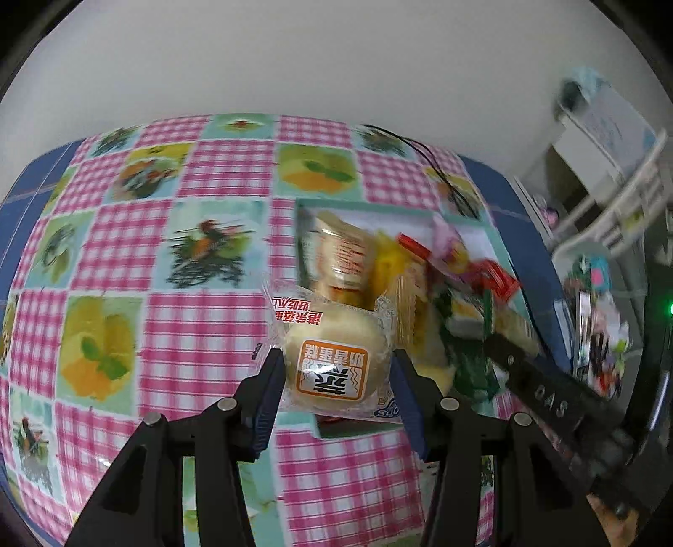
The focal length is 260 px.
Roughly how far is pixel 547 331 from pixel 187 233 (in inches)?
20.77

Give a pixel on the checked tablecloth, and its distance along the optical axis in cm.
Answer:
[202,319], 20.7 cm

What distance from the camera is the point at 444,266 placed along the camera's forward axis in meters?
0.24

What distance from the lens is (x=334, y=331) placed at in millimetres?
112

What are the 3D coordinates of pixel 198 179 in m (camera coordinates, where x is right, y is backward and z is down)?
(-0.171, -0.270, -0.137)

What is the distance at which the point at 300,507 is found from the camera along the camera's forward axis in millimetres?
152

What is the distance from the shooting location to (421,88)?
1.169 feet

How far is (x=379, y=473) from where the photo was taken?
0.591 ft

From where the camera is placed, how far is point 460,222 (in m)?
0.32

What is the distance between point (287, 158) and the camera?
0.32 metres

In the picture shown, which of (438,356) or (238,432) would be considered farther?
(438,356)

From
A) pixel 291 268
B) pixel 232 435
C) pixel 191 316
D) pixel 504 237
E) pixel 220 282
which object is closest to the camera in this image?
pixel 232 435

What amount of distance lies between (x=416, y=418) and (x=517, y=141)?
703 mm

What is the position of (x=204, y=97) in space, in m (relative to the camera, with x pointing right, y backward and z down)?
(-0.223, -0.310, -0.328)

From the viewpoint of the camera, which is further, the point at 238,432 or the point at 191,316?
the point at 191,316

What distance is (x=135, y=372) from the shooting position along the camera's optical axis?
16.8 centimetres

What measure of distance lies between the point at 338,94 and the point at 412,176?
0.20 metres

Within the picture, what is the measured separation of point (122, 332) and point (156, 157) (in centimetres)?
25.2
